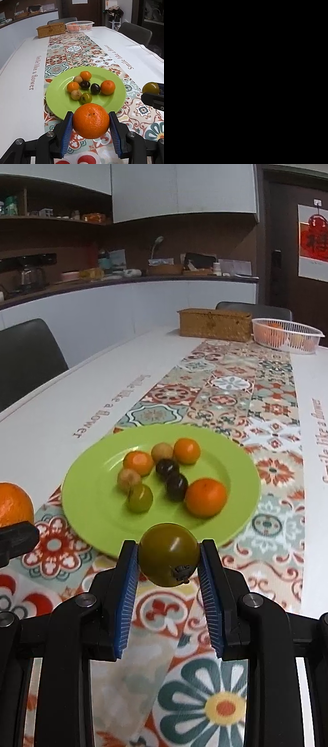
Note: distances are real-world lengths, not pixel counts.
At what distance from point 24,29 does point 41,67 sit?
1601mm

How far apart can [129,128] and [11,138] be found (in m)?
0.289

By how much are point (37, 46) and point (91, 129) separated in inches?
29.65

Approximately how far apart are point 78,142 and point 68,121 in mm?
131

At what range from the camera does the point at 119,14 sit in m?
1.713

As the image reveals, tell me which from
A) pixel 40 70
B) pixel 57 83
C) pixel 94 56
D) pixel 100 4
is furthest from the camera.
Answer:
pixel 100 4

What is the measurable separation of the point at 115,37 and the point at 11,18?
1.926 m

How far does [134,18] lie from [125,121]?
6.414 ft

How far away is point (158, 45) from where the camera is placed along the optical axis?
196.9cm

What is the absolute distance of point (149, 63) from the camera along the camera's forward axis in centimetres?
42.7

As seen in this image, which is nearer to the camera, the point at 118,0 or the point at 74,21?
the point at 74,21

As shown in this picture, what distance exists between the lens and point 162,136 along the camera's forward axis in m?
0.175

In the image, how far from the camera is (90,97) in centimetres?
26.0

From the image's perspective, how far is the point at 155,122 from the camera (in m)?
0.208

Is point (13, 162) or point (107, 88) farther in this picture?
point (107, 88)

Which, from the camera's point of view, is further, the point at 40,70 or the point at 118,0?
the point at 118,0

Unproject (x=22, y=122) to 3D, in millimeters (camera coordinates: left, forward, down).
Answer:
(159, 240, 104)

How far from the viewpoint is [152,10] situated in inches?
74.24

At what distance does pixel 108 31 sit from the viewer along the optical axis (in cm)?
88.6

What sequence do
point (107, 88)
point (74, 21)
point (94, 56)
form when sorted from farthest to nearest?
point (74, 21)
point (94, 56)
point (107, 88)

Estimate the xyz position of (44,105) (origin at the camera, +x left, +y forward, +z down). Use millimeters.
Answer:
(105, 283, 64)

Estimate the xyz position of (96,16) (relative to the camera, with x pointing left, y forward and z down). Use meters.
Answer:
(-0.302, 2.103, -1.493)

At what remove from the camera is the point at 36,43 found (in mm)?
768
